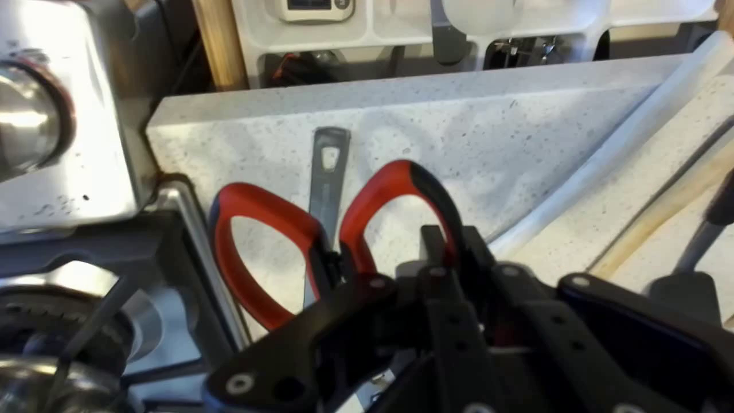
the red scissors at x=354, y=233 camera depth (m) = 0.160
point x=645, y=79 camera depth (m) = 0.251
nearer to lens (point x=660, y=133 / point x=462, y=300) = point x=462, y=300
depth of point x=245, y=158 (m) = 0.247
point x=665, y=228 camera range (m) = 0.334
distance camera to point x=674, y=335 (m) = 0.098
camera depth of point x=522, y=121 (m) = 0.254
